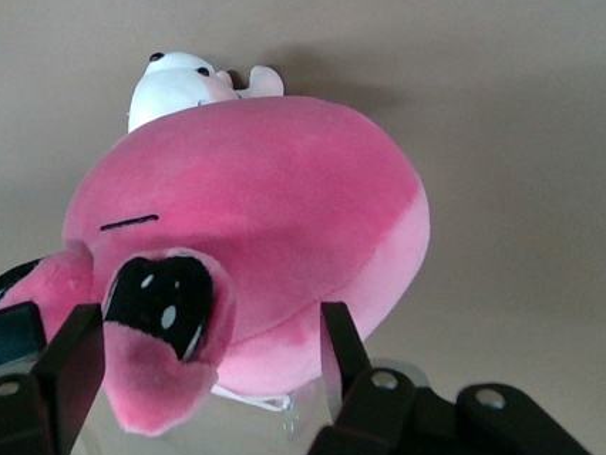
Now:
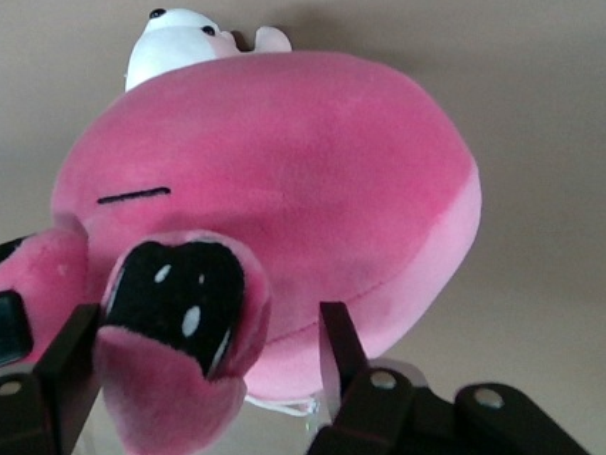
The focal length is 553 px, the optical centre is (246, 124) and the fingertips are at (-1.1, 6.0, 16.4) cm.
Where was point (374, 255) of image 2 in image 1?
[326, 266]
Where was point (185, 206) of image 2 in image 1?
[170, 230]
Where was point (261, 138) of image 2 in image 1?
[231, 172]
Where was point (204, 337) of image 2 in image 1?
[179, 329]
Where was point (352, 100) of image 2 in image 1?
[309, 138]
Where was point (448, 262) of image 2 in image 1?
[400, 273]
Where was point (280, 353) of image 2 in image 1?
[252, 351]
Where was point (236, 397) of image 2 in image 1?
[206, 378]
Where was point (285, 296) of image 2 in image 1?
[251, 300]
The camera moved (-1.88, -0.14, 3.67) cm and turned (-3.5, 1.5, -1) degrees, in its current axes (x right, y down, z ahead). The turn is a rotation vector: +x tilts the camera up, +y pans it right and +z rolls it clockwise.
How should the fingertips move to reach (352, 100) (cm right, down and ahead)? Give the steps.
Match in image 1: (309, 138)
Lens distortion: small
Corrected for the turn = (309, 138) rotated by (3.5, -1.5, 1) degrees = (294, 105)
Parallax in x = 294 - 352 = -58 px
Pixels from centre = 294 - 246 = 48 px
Depth = (focal length * move right - pixels from centre * move ahead) / parallax = (553 * (-1.88) - 48 * 3.67) / (-58) = (-1039.64 - 176.16) / (-58) = -1215.8 / (-58) = 21.0 cm
Right of the camera = (x - centre x) * depth / focal length = (352 - 246) * 21.0 / 553 = 4.0 cm
Down from the camera = (y - centre y) * depth / focal length = (100 - 124) * 21.0 / 553 = -0.9 cm
From the fingertips = (right, down, depth) - fingertips = (4.0, -0.9, 21.0) - (-1.1, 6.0, 16.4) = (5.1, -6.9, 4.6) cm
Between the fingers? no
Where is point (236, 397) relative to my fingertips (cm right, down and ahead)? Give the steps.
Match in image 1: (206, 378)
Lens distortion: small
Corrected for the turn = (206, 378) rotated by (3.5, -1.5, 1) degrees = (189, 338)
Parallax in y = 338 - 397 = -59 px
Pixels from centre = 338 - 124 = 214 px
Depth = (focal length * move down - pixels from centre * move ahead) / parallax = (553 * (-0.14) - 214 * 3.67) / (-59) = (-77.42 - 785.38) / (-59) = -862.8 / (-59) = 14.6 cm
Right of the camera = (x - centre x) * depth / focal length = (236 - 246) * 14.6 / 553 = -0.3 cm
Down from the camera = (y - centre y) * depth / focal length = (397 - 124) * 14.6 / 553 = 7.2 cm
From the fingertips = (right, down, depth) - fingertips = (-0.3, 7.2, 14.6) - (-1.1, 6.0, 16.4) = (0.8, 1.2, -1.8) cm
Between the fingers? maybe
